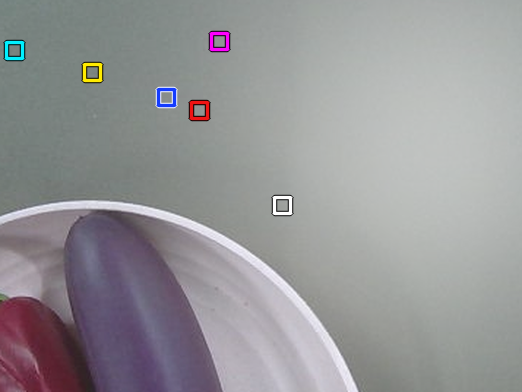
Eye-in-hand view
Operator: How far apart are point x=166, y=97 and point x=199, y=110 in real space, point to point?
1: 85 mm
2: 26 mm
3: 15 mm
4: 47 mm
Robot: 3
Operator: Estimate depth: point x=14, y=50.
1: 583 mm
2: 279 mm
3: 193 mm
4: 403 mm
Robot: 2
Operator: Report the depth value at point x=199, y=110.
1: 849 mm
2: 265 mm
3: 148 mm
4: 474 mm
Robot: 2
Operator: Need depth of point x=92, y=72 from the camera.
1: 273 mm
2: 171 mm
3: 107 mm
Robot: 1
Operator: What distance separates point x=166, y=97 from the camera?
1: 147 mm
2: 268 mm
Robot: 2
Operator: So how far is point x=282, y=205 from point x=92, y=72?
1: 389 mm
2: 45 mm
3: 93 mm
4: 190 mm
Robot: 3
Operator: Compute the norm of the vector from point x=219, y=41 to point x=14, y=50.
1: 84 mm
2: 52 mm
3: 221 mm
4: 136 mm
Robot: 1
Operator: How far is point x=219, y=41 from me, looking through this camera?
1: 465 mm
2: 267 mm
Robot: 2
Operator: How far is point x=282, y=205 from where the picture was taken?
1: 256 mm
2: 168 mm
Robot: 1
